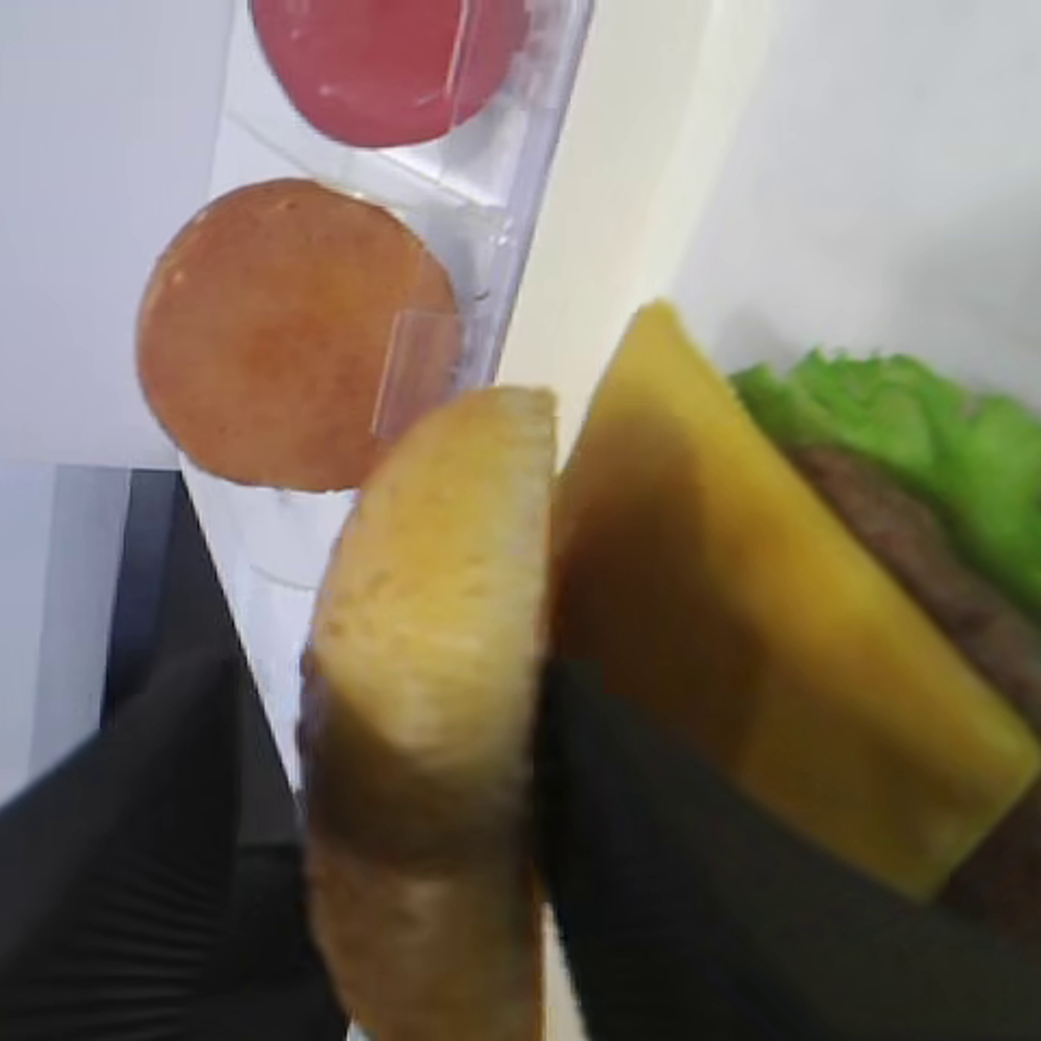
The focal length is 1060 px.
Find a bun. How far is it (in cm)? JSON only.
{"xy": [426, 825], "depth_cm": 10.9}
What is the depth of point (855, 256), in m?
0.188
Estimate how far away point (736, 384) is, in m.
0.163
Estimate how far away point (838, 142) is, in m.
0.193
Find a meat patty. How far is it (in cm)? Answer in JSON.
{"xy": [961, 606], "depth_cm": 11.7}
